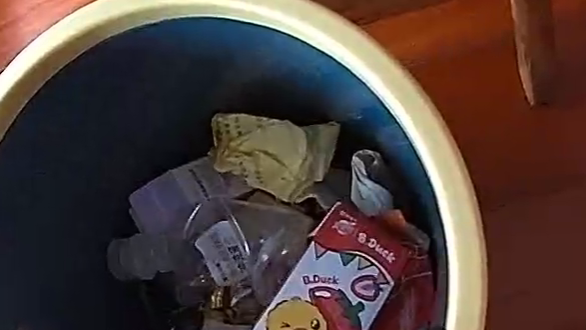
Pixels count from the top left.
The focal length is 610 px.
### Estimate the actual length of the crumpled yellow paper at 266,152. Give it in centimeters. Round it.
7 cm

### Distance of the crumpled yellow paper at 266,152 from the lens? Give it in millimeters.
355 mm

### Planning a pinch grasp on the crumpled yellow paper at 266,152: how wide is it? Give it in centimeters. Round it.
4 cm

